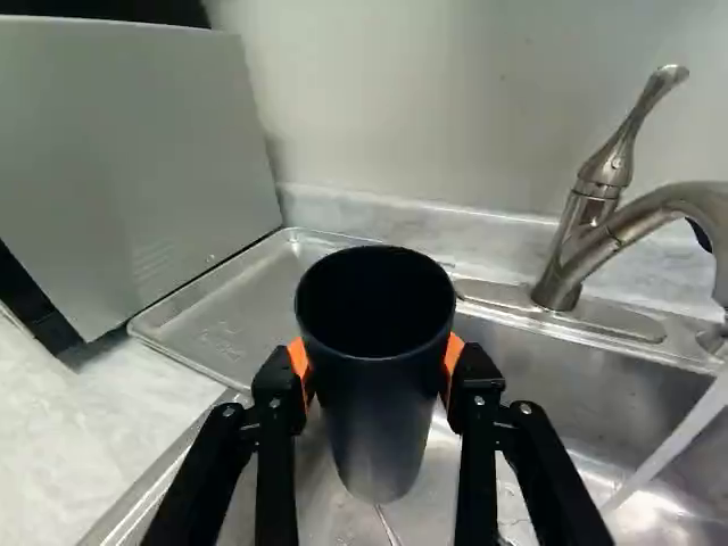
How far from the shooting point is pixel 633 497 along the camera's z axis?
36.3cm

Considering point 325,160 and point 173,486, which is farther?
point 325,160

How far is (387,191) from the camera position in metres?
0.49

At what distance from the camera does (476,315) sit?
384 millimetres

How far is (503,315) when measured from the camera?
1.238ft

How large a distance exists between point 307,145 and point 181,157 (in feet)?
0.72

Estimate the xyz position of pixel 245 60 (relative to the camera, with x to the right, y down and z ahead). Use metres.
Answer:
(-0.191, -0.330, 0.389)

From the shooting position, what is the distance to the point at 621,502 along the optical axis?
35.5 centimetres

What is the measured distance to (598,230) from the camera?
10.56 inches

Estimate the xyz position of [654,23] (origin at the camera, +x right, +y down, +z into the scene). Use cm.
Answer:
(29.7, -28.1, 26.6)

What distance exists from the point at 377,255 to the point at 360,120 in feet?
1.22

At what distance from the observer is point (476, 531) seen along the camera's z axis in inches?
3.10

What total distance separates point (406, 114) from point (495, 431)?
439mm

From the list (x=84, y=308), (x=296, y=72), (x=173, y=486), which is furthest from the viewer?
(x=296, y=72)

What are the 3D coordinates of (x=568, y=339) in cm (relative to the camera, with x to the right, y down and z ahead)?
(24.5, 6.7, 34.5)

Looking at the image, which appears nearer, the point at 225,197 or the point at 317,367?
the point at 317,367

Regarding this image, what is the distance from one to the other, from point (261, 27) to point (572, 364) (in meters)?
0.68

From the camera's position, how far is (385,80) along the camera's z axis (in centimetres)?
39.6

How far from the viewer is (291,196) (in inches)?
21.57

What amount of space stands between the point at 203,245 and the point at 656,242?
0.64 metres

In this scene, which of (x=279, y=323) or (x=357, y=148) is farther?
(x=357, y=148)

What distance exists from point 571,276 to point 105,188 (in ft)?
1.72

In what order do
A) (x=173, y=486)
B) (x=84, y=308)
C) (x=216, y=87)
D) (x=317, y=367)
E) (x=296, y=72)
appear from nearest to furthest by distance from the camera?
(x=173, y=486) < (x=317, y=367) < (x=84, y=308) < (x=216, y=87) < (x=296, y=72)
